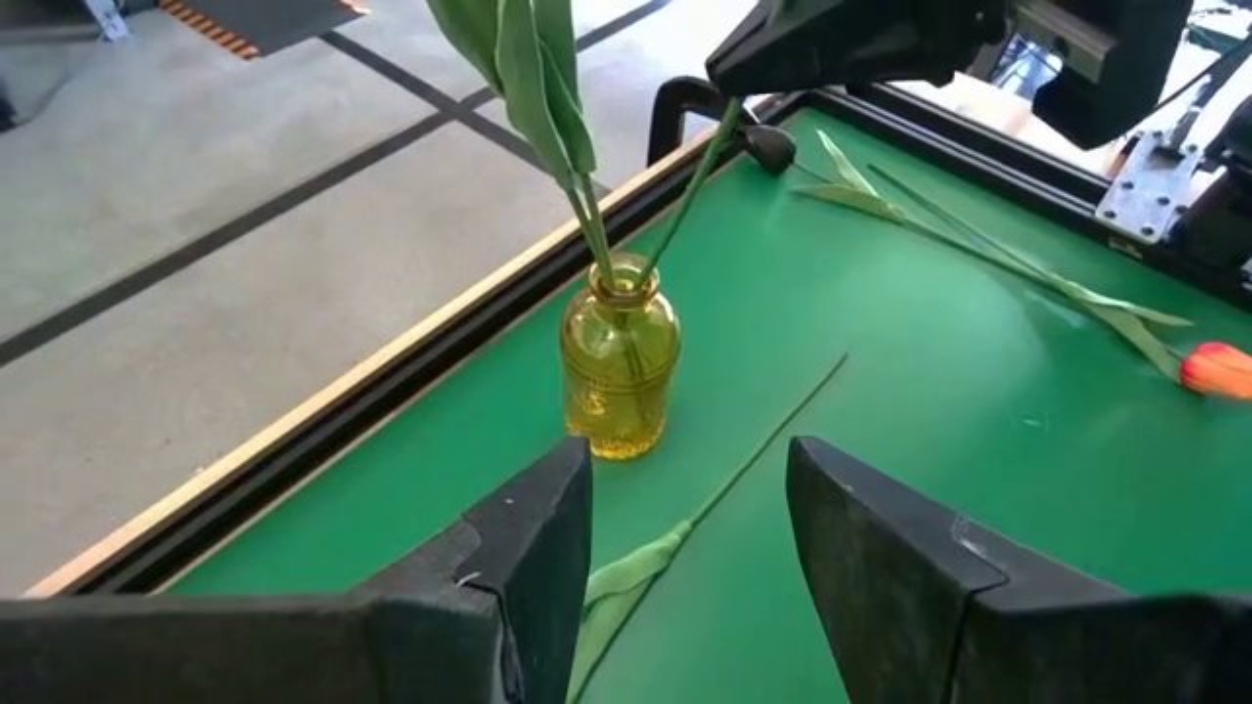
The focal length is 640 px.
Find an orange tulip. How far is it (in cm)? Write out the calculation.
Position in the image: (1215, 372)
Edges: (1214, 393), (1222, 343)
Apparent size = sqrt((1222 - 1214)^2 + (393 - 343)^2) = 51 px
Actual size ≈ 3.5 cm
Distance = focal length * actual size / apparent size = 640 * 3.5 / 51 = 43.9 cm
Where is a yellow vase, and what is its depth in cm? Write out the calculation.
Position in the image: (619, 323)
Edges: (562, 356), (677, 356)
Apparent size = 677 - 562 = 115 px
Actual size ≈ 6.0 cm
Distance = focal length * actual size / apparent size = 640 * 6.0 / 115 = 33.4 cm
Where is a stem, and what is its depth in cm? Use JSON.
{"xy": [728, 124], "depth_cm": 24.8}
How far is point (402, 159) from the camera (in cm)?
186.1
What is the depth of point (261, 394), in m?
1.357
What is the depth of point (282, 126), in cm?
192.8
